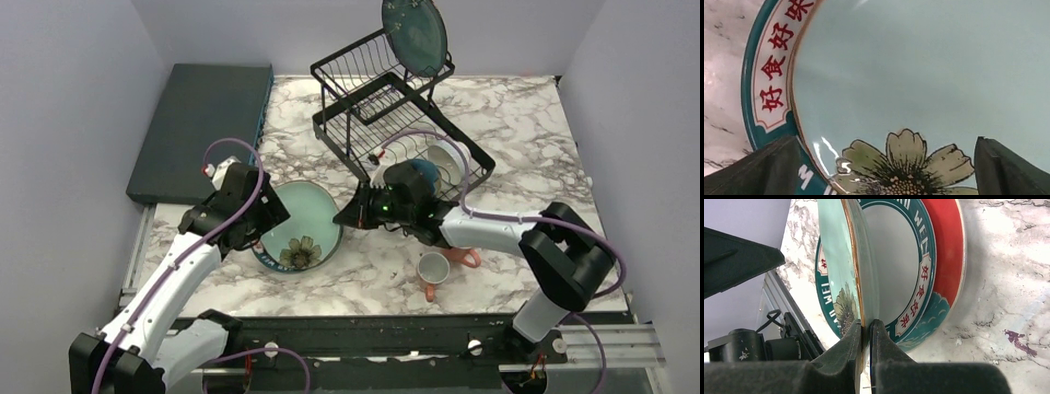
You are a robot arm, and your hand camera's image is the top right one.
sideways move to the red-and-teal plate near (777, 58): 0.06 meters left
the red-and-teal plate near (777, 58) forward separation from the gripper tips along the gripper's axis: 0.06 meters
